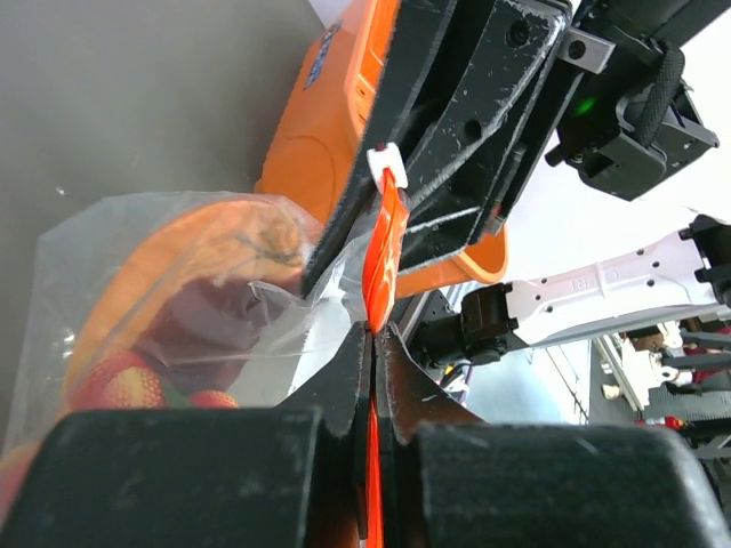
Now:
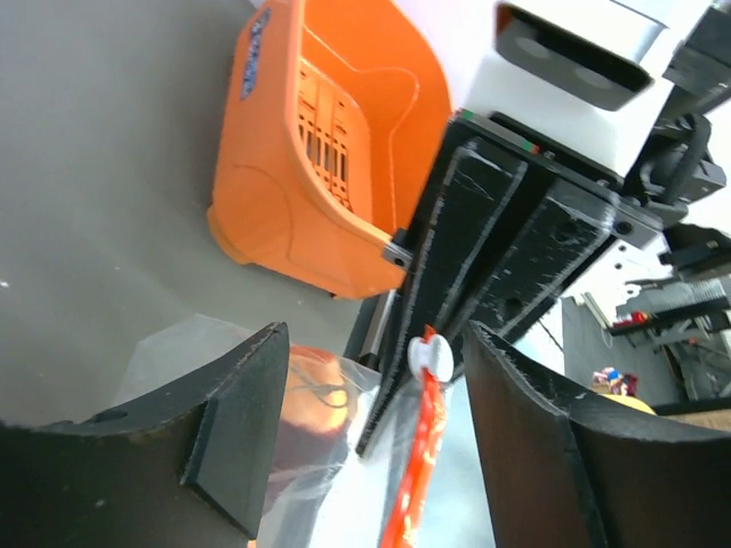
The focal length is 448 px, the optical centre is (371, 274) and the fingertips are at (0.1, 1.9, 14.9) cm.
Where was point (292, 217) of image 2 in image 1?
[335, 181]
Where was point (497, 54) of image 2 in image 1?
out of view
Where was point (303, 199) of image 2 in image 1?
[347, 161]
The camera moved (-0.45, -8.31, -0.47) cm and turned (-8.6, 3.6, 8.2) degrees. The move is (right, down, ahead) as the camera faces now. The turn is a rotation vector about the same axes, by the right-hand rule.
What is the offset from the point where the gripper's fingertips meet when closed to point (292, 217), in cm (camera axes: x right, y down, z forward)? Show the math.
Match in image 1: (335, 181)
Lens distortion: small
Without the rotation = (335, 181) rotated by (8.6, -3.6, -8.2) degrees = (286, 116)
Parallax in y = 116 - 217 = -101 px
Pixels from centre = 116 - 274 = -158 px
Depth = (focal length · move down - pixels from centre · move ahead) / parallax = (448 · (-8.31) - (-158) · (-0.47)) / (-101) = (-3722.88 - 74.26) / (-101) = -3797.14 / (-101) = 37.6 cm
Right of the camera = (x - centre x) · depth / focal length = (292 - 371) · 37.6 / 448 = -6.6 cm
Down from the camera = (y - centre y) · depth / focal length = (217 - 274) · 37.6 / 448 = -4.8 cm
From the fingertips = (right, down, depth) - fingertips = (-6.6, -4.8, 37.6) - (0.1, 1.9, 14.9) = (-6.7, -6.7, 22.7) cm
Is that point where the fingertips would close? no
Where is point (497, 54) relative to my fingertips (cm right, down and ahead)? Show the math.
Match in image 1: out of view, so can't triangulate
Depth ≈ 14.4 cm
Right of the camera = (x - centre x) · depth / focal length = (497 - 371) · 14.4 / 448 = 4.0 cm
Down from the camera = (y - centre y) · depth / focal length = (54 - 274) · 14.4 / 448 = -7.1 cm
From the fingertips = (right, down, depth) - fingertips = (4.0, -7.1, 14.4) - (0.1, 1.9, 14.9) = (3.9, -9.0, -0.5) cm
Is that point where the fingertips would close? no
